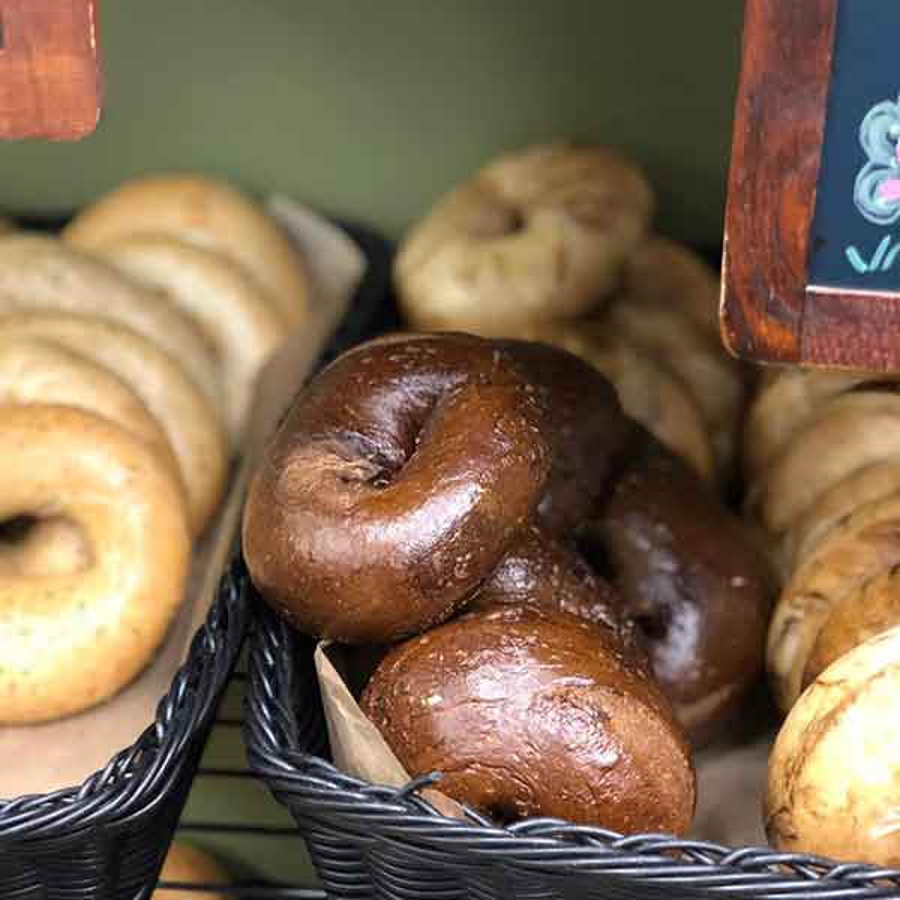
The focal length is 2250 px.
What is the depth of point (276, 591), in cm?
69.8
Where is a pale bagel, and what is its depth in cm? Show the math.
Position in the image: (524, 240)
Edge pixels: (401, 300), (647, 183)
Size in the image = sqrt((647 - 401)^2 + (300 - 183)^2) = 272 px
Real size ≈ 11.2 cm
Depth = focal length * real size / size in the image = 2250 * 11.2 / 272 = 92.6 cm
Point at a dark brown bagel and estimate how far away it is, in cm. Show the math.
Position in the image: (534, 720)
Edge pixels: (378, 666), (693, 777)
Size in the image = sqrt((693 - 378)^2 + (777 - 666)^2) = 334 px
Real size ≈ 9.8 cm
Depth = focal length * real size / size in the image = 2250 * 9.8 / 334 = 66.0 cm
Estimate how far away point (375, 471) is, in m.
0.70
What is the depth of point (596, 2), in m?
0.99
